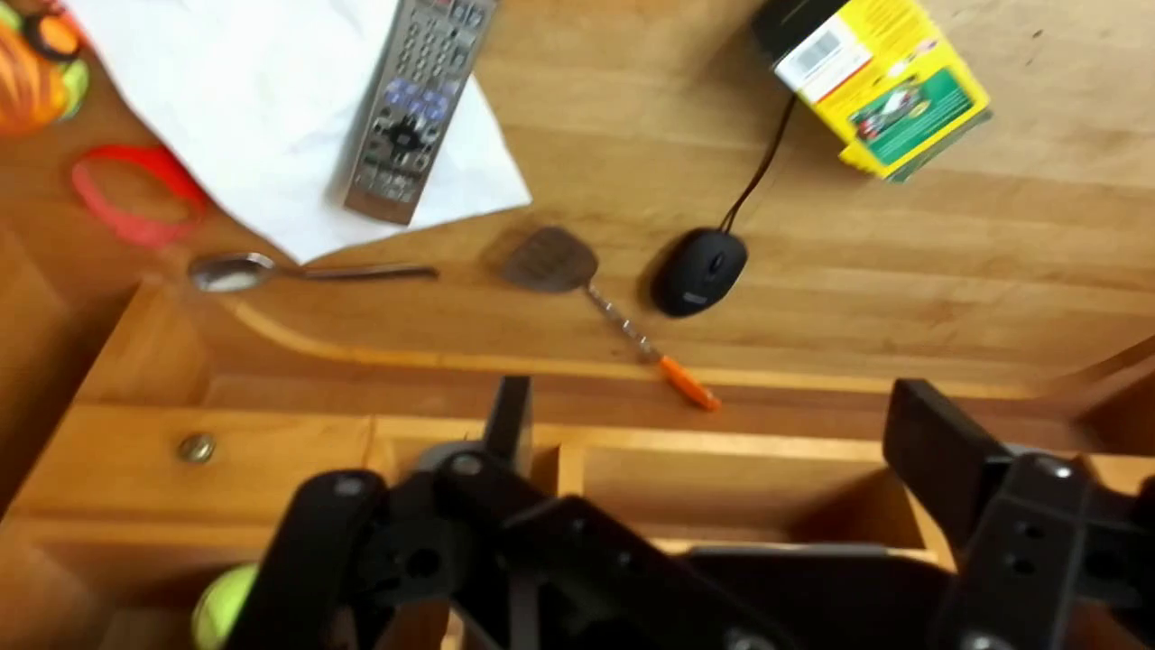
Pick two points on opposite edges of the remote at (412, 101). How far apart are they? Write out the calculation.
Real size ≈ 5.4 cm
Edges: (369, 85), (453, 116)
Apparent size = √((453 - 369)² + (116 - 85)²) = 90 px
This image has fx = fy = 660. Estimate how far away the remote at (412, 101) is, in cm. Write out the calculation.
Depth = focal length · real size / apparent size = 660 · 5.4 / 90 = 39.6 cm
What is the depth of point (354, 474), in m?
0.109
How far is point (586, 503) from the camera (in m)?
0.098
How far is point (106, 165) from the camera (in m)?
0.451
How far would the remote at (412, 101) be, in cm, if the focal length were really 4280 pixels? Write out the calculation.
Depth = focal length · real size / apparent size = 4280 · 5.4 / 90 = 256.8 cm
